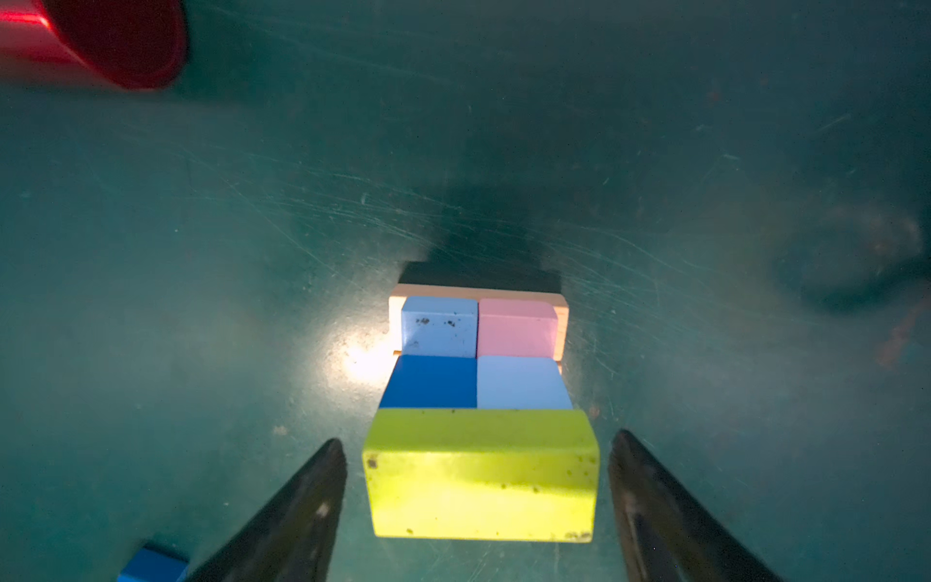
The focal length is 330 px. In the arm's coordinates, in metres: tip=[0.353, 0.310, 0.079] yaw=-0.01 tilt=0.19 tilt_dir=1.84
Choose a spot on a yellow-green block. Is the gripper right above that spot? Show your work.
Yellow-green block: at (467, 474)
Where the gripper would land: (464, 453)
Error right in the image: about 0.001 m
Error up in the image: about 0.004 m
Image right, in the arm's axes = (cos(yaw), sin(yaw)) = (cos(-0.01), sin(-0.01)) = (1.000, -0.010)
Image up, in the arm's axes = (-sin(yaw), cos(yaw)) = (0.010, 1.000)
Move = error right * image right + error up * image up = 0.001 * (1.000, -0.010) + 0.004 * (0.010, 1.000) = (0.001, 0.004) m
Goal = tip + move = (0.353, 0.310) + (0.001, 0.004) = (0.354, 0.314) m
Distance to move = sqrt(0.001^2 + 0.004^2) = 0.004 m
Lined up (within 0.02 m)? 0.004 < 0.02, so yes
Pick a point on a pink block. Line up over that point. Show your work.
Pink block: at (515, 324)
Where the gripper would land: (464, 453)
Error right in the image: about 0.017 m
Error up in the image: about 0.021 m
Image right, in the arm's axes = (cos(yaw), sin(yaw)) = (cos(-0.01), sin(-0.01)) = (1.000, -0.010)
Image up, in the arm's axes = (-sin(yaw), cos(yaw)) = (0.010, 1.000)
Move = error right * image right + error up * image up = 0.017 * (1.000, -0.010) + 0.021 * (0.010, 1.000) = (0.017, 0.021) m
Goal = tip + move = (0.353, 0.310) + (0.017, 0.021) = (0.370, 0.331) m
Distance to move = sqrt(0.017^2 + 0.021^2) = 0.027 m
Lined up to begin with (within 0.02 m)? 0.027 >= 0.02, so no
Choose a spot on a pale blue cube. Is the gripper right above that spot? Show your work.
Pale blue cube: at (438, 320)
Where the gripper would land: (464, 453)
Error right in the image: about -0.012 m
Error up in the image: about 0.023 m
Image right, in the arm's axes = (cos(yaw), sin(yaw)) = (cos(-0.01), sin(-0.01)) = (1.000, -0.010)
Image up, in the arm's axes = (-sin(yaw), cos(yaw)) = (0.010, 1.000)
Move = error right * image right + error up * image up = -0.012 * (1.000, -0.010) + 0.023 * (0.010, 1.000) = (-0.012, 0.023) m
Goal = tip + move = (0.353, 0.310) + (-0.012, 0.023) = (0.341, 0.333) m
Distance to move = sqrt((-0.012)^2 + 0.023^2) = 0.026 m
Lined up (within 0.02 m)? 0.026 >= 0.02, so no
